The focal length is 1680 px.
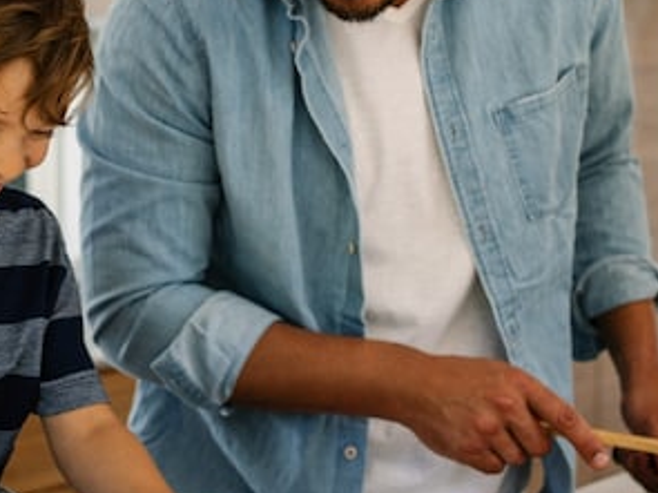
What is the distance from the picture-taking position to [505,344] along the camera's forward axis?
179 centimetres

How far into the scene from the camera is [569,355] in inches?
76.2

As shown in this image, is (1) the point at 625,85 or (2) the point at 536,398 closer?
(2) the point at 536,398

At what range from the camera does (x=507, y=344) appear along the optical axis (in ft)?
5.87

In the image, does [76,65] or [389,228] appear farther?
[389,228]

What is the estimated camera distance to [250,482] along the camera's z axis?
1.79 m

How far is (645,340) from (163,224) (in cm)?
56

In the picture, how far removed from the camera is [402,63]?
1.79 m

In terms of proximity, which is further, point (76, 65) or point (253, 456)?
point (253, 456)

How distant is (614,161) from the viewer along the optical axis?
6.56 feet

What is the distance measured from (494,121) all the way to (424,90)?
0.28ft

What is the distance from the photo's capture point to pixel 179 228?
170cm

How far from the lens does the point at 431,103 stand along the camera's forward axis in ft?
5.80

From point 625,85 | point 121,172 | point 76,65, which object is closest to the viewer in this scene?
point 76,65

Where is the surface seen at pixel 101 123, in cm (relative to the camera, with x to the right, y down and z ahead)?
(-23, -13, 172)

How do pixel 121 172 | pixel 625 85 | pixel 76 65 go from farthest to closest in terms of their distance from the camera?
pixel 625 85, pixel 121 172, pixel 76 65

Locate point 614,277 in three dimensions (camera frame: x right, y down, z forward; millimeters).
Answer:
(323, 35, 1936)

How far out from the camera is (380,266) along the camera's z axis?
1.78 m

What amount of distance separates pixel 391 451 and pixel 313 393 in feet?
0.62

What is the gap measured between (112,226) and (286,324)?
20cm

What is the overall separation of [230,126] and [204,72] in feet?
0.21

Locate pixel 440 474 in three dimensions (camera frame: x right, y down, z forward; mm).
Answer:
(116, 239, 1779)

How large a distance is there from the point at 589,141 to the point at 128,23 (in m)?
0.58
